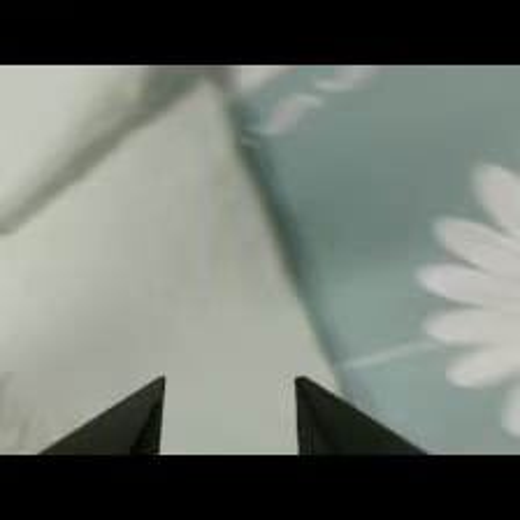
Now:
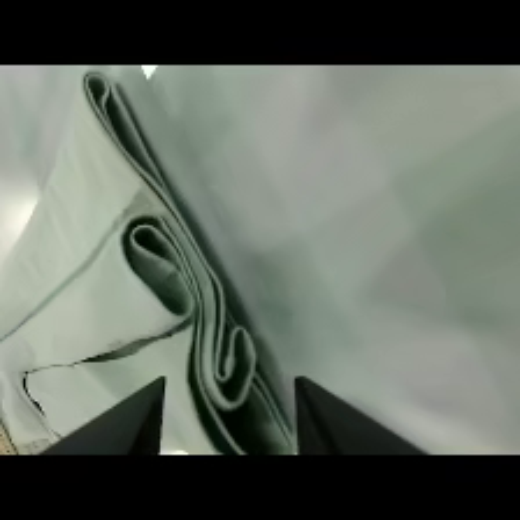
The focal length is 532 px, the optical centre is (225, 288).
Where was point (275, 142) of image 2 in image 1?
out of view
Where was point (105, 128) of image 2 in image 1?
out of view
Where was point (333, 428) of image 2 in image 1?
on the gripper
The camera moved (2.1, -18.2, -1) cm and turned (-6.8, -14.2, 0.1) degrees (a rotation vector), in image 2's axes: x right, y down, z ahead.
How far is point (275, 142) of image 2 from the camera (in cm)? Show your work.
Same point in image 1: out of view, so can't triangulate
Estimated depth: about 17.4 cm
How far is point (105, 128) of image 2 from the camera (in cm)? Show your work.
Same point in image 1: out of view, so can't triangulate
Estimated depth: about 23.3 cm
